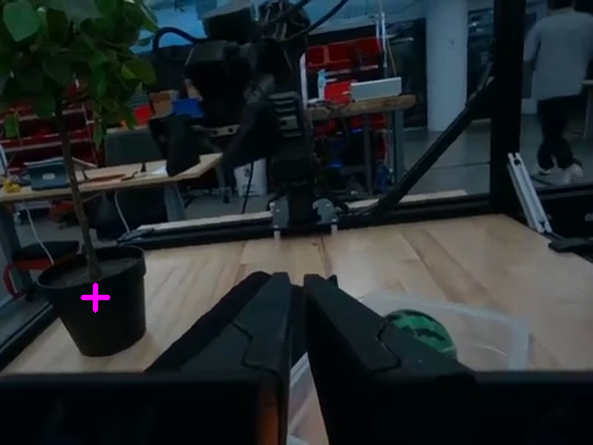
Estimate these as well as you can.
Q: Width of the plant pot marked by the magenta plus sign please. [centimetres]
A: 9.9 cm.
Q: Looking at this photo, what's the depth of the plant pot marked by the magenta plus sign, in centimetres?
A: 44.1 cm.
